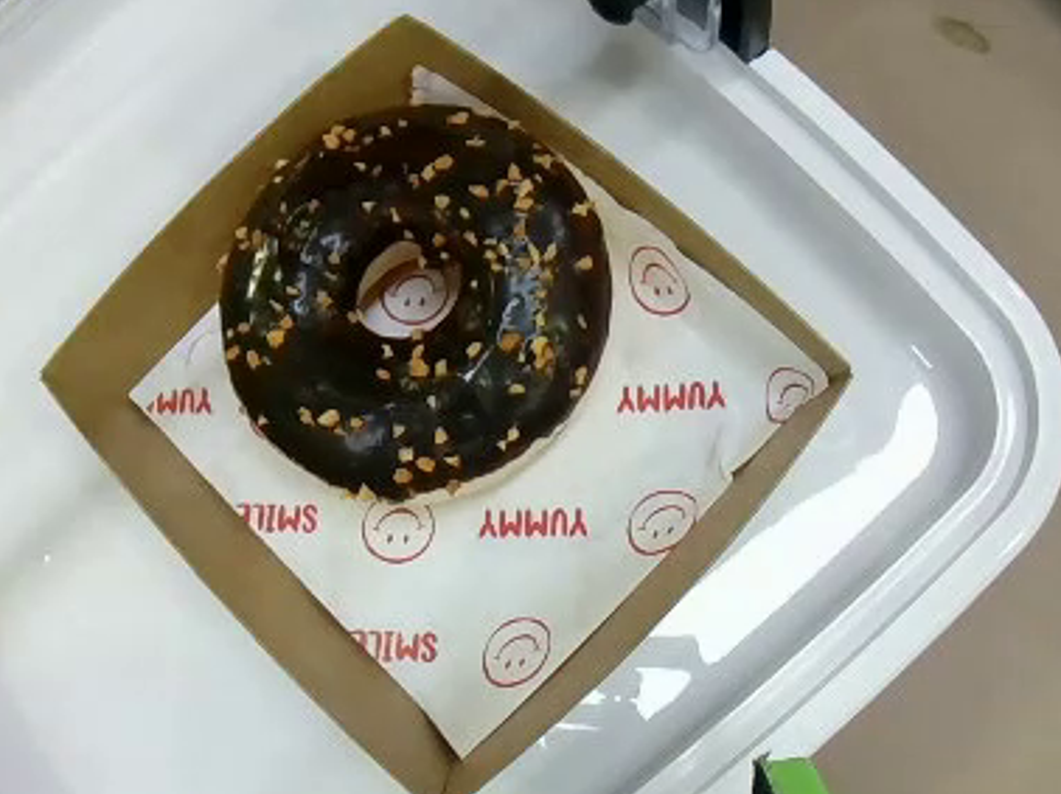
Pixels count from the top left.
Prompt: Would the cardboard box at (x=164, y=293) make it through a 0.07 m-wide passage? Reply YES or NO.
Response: NO

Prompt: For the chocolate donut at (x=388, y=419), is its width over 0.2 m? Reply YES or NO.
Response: NO

